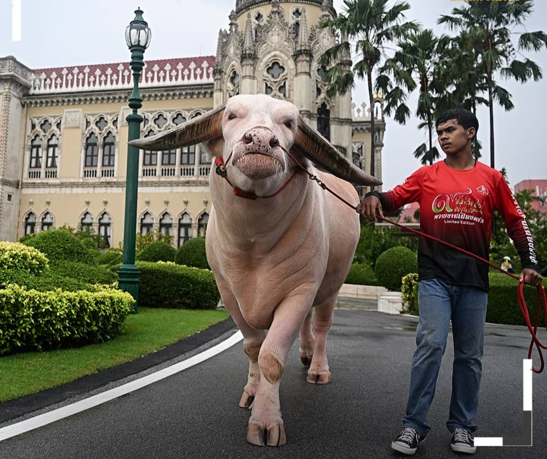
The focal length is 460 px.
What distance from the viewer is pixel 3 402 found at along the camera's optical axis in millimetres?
3619

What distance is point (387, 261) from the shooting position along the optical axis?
17078 mm

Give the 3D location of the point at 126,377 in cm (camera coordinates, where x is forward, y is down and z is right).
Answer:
(456, 148, -146)

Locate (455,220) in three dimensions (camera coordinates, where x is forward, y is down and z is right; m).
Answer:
(3.01, -0.06, 1.19)

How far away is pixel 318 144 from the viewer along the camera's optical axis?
3.05m

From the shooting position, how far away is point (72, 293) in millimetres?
5766

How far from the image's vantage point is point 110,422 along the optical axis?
3.20 m

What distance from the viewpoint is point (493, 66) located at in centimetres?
2205

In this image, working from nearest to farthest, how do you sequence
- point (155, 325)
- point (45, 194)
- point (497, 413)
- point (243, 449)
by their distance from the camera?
point (243, 449) → point (497, 413) → point (155, 325) → point (45, 194)

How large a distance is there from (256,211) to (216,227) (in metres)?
0.60

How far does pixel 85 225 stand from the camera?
35125 millimetres

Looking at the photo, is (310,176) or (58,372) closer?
(310,176)

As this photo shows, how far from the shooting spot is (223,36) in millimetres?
33031

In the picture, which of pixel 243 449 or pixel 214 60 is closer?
pixel 243 449

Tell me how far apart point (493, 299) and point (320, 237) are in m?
10.0

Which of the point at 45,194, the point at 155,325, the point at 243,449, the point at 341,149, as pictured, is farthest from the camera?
the point at 45,194

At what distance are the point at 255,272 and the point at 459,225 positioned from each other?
54.5 inches

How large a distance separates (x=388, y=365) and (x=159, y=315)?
5313mm

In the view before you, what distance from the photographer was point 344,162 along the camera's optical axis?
3117mm

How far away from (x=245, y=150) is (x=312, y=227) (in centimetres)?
100

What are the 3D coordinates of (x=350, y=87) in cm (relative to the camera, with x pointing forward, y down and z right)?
(2541, -787, 429)

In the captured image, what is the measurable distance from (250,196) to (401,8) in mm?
25345

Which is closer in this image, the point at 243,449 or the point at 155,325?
the point at 243,449
